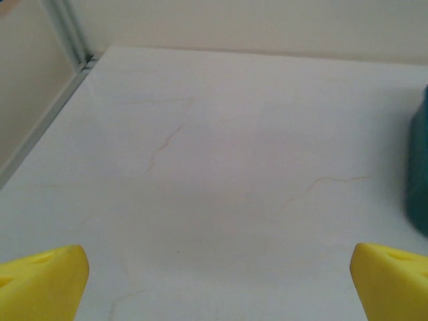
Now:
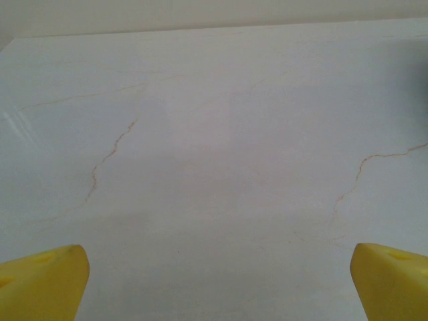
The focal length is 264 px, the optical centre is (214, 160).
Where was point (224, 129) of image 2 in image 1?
[236, 141]
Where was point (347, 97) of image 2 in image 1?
[330, 132]
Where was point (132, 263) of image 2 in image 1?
[167, 209]
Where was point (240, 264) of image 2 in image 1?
[221, 222]
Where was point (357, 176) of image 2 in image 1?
[308, 189]
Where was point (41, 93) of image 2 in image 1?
[126, 94]
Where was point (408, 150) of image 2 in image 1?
[353, 178]
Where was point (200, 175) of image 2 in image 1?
[213, 169]
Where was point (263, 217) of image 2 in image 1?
[242, 201]
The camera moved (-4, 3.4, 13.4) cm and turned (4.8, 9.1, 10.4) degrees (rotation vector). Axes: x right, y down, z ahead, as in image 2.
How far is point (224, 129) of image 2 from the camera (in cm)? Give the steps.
Match in image 1: (236, 141)
Lens distortion: small
Corrected for the turn = (236, 141) rotated by (-4.8, -9.1, -10.4) degrees = (192, 163)
Parallax in y = 163 - 129 = 34 px
Pixels from centre = 163 - 160 = 3 px
Depth = (focal length · move down - pixels from centre · move ahead) / parallax = (264 · 3.4 - 3 · 13.4) / 34 = (897.6 - 40.2) / 34 = 857.4 / 34 = 25.2 cm
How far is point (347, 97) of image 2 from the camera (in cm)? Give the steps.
Match in image 1: (330, 132)
Lens distortion: small
Corrected for the turn = (330, 132) rotated by (-4.8, -9.1, -10.4) degrees = (278, 139)
Parallax in x = 278 - 347 = -69 px
Pixels from centre = 278 - 214 = 64 px
Depth = (focal length · move right - pixels from centre · move ahead) / parallax = (264 · (-4) - 64 · 13.4) / (-69) = (-1056 - 857.6) / (-69) = -1913.6 / (-69) = 27.7 cm
